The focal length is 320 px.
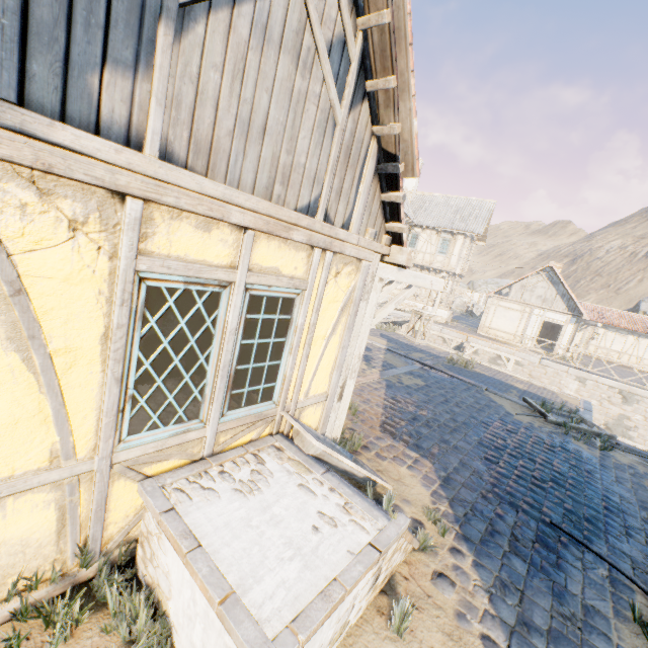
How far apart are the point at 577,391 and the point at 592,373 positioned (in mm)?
1420

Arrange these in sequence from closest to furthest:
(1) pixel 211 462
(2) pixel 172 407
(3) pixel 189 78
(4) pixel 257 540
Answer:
(3) pixel 189 78, (4) pixel 257 540, (2) pixel 172 407, (1) pixel 211 462

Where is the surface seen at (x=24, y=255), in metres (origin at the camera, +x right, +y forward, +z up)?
(-1.56, 1.69, 0.36)

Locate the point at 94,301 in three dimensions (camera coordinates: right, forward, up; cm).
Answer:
(-141, 199, 14)

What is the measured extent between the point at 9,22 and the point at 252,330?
87.7 inches

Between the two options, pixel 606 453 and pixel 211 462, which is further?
pixel 606 453

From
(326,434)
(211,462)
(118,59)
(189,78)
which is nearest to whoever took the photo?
(118,59)

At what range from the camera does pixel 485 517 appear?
14.1 feet

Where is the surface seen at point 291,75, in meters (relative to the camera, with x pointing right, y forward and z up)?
(-0.26, 2.54, 1.94)

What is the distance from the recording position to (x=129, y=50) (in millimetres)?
1770

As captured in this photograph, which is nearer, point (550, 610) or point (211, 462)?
point (211, 462)

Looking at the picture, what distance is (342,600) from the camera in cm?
210

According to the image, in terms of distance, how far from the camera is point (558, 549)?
160 inches

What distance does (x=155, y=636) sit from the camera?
2.06 metres

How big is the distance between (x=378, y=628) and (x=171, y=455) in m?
2.23

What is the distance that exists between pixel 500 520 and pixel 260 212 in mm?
4857

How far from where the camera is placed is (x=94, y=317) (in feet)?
6.63

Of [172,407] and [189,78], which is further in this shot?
[172,407]

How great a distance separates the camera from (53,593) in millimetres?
2318

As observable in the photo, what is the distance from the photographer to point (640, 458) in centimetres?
774

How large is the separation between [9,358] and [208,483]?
66.0 inches

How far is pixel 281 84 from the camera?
2.50 meters

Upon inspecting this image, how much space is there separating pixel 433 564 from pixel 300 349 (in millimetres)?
2654
